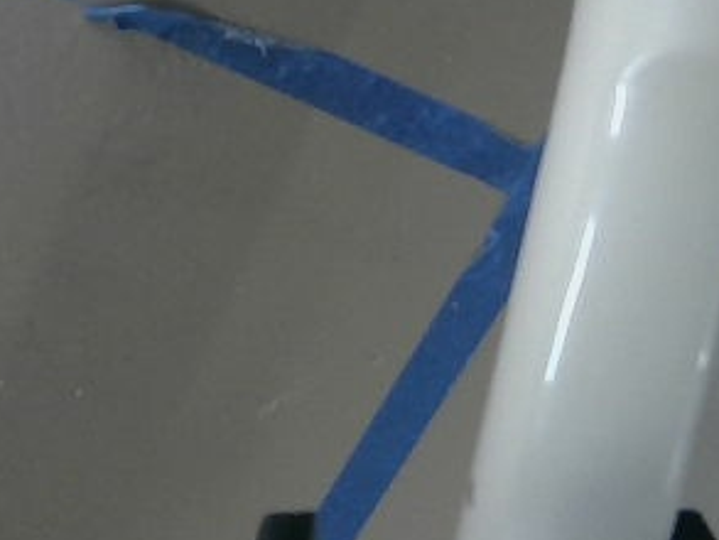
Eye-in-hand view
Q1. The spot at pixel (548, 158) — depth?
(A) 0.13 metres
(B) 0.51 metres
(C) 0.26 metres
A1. A

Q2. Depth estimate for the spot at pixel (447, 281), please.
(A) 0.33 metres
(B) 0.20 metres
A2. B

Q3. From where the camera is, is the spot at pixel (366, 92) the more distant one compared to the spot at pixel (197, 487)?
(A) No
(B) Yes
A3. A

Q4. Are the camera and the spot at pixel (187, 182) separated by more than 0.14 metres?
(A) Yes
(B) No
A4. A

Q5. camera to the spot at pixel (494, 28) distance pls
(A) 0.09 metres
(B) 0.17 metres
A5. B

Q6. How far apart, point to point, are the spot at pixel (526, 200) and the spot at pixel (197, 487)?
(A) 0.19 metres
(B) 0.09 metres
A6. B

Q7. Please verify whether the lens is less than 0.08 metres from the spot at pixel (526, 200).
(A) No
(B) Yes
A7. A

